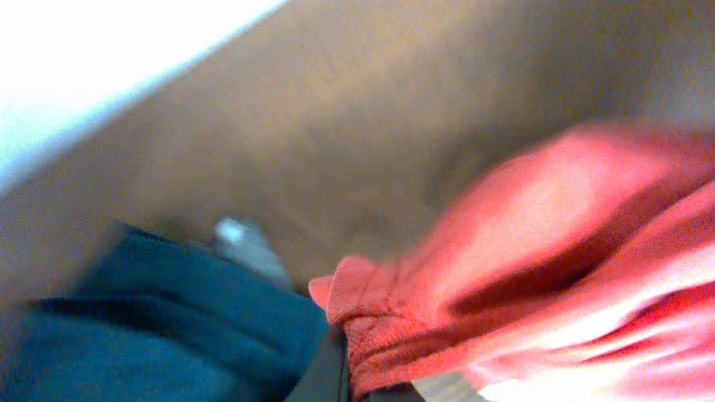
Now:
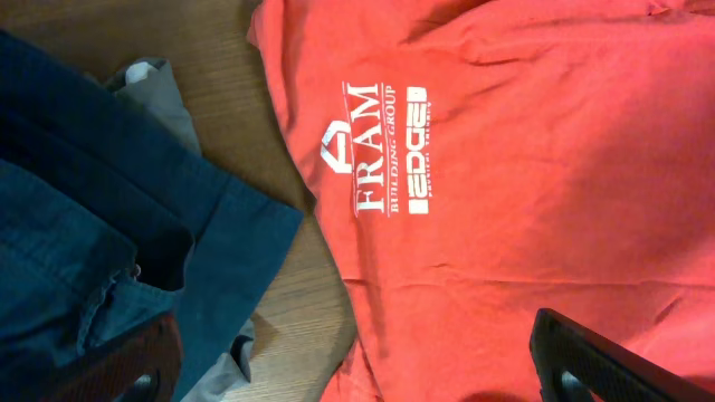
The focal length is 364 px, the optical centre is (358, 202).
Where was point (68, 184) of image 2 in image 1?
[189, 344]
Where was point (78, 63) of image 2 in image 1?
[183, 229]
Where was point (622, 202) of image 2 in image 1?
out of view
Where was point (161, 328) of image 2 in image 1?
on the gripper
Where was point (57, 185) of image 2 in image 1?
[181, 347]
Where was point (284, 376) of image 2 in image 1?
out of view
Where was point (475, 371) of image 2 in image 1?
out of view
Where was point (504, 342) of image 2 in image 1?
out of view
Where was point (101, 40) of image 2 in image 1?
[196, 207]
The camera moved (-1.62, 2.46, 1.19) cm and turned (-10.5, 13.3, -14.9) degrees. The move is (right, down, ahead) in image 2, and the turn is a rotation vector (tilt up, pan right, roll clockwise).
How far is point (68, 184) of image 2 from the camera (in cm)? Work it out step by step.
Same point in image 1: (189, 344)
Lens distortion: small
With the camera's turn undone = (189, 344) rotated by (10.5, -13.3, 14.9) degrees = (56, 224)
Disparity in y = 224 - 184 = 40 px
Pixels from centre = 224 - 202 = 22 px
Depth = (focal length · move down - pixels from centre · move ahead) / disparity = (364 · 2.46 - 22 · 1.19) / 40 = (895.44 - 26.18) / 40 = 869.26 / 40 = 21.7 cm
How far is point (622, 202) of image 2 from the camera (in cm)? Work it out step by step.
Same point in image 1: out of view, so can't triangulate
Depth by eye ≈ 28.1 cm
